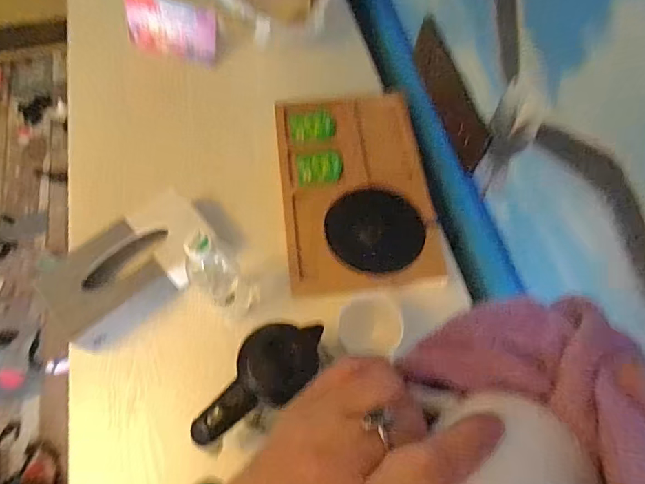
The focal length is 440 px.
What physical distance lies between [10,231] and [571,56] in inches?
62.81

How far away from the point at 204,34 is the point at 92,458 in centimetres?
72.3

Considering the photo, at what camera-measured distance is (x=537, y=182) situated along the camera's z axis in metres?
0.53

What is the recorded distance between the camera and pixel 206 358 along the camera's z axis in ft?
1.98

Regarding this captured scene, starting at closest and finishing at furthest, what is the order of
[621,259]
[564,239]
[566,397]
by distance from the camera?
[566,397]
[621,259]
[564,239]

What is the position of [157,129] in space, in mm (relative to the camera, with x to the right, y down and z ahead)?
(-304, -206, 779)

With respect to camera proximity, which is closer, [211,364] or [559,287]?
[559,287]

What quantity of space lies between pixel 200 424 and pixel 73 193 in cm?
49.7

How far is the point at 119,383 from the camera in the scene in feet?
1.92

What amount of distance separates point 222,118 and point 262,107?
77 mm

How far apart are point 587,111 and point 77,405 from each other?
27.48 inches

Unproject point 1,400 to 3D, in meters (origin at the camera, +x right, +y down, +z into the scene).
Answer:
(-0.891, 0.437, 1.167)

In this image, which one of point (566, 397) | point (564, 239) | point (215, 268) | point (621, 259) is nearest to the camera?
point (566, 397)

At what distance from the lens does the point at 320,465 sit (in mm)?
185

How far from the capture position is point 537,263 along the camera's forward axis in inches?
22.27

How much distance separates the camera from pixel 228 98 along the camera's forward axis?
2.655ft

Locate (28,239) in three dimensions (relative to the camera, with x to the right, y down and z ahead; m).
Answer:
(-0.962, -0.009, 1.374)

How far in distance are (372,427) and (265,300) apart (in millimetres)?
458

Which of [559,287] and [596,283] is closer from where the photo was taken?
[596,283]

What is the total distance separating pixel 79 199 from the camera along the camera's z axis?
2.344 feet

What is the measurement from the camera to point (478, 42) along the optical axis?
0.59 meters

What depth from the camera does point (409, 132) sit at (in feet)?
2.46

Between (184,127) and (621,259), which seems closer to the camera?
(621,259)
